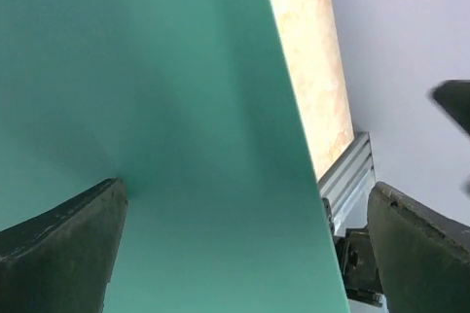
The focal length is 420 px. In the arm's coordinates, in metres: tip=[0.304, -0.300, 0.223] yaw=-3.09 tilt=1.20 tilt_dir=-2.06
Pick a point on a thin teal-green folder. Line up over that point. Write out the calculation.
Thin teal-green folder: pixel (54, 57)
Where the gripper would land: (242, 192)
Error right in the picture ≈ -0.053 m
Error up in the picture ≈ 0.043 m
Picture right, in the arm's axes = (cos(yaw), sin(yaw)) = (cos(-3.09), sin(-3.09)) = (-0.999, -0.052)
Picture up, in the arm's axes = (-sin(yaw), cos(yaw)) = (0.052, -0.999)
Move = error right * picture right + error up * picture up = -0.053 * (-0.999, -0.052) + 0.043 * (0.052, -0.999) = (0.055, -0.040) m
Target = tip + move = (0.304, -0.300) + (0.055, -0.040) = (0.359, -0.340) m
Length of the move = sqrt(0.055^2 + (-0.040)^2) = 0.068 m
Already lined up (within 0.02 m)? 0.068 >= 0.02, so no
